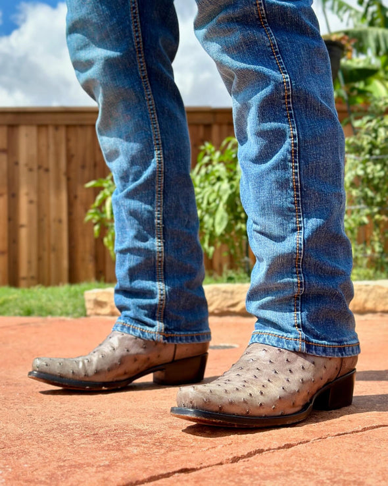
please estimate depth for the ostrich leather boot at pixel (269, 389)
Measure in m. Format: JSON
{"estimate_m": 1.325}

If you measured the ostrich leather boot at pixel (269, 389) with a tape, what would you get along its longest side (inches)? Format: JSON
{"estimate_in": 11.3}

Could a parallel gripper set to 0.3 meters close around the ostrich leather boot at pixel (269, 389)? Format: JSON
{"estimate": true}

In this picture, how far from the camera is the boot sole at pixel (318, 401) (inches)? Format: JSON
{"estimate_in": 54.9}

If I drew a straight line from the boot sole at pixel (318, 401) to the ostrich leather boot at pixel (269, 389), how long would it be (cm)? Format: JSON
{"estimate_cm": 11.4}

